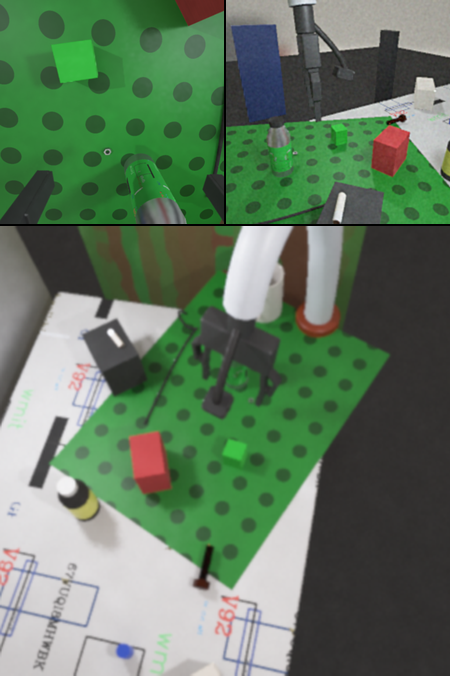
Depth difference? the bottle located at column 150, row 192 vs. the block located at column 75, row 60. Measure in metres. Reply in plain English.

Roughly 0.022 m farther from the camera.

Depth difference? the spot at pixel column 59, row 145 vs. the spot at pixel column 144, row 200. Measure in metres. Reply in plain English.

Roughly 0.056 m farther from the camera.

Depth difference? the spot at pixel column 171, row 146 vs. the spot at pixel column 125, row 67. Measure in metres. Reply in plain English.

Roughly 0.042 m farther from the camera.

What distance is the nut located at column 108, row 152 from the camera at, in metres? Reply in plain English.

About 0.214 m.

